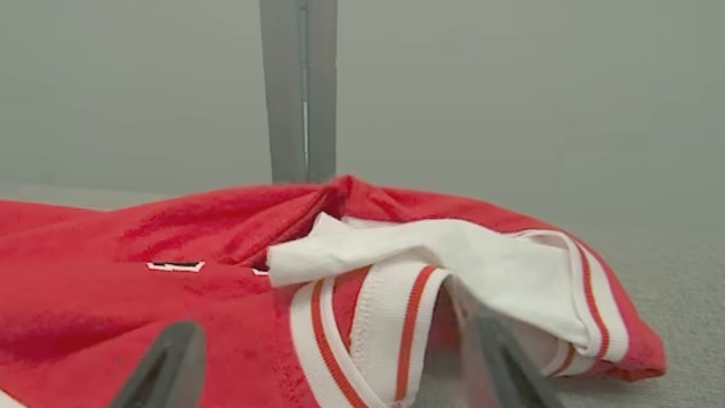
Compute the depth of the surface at (580,151) in camera coordinates. I need it in cm. 68.0
So which is further, the surface at (172,237) or the grey metal post near (287,3)? grey metal post near (287,3)
How far is the surface at (469,5) from where the picture was taken in cm? 63.4
I want to know how far the surface at (353,134) is from the camera. I need it in cm. 70.6
what depth is the surface at (222,48) at
I need it in cm. 67.0
Let me check the distance from the surface at (346,16) to the grey metal post near (287,3). I need it in cm. 5.8
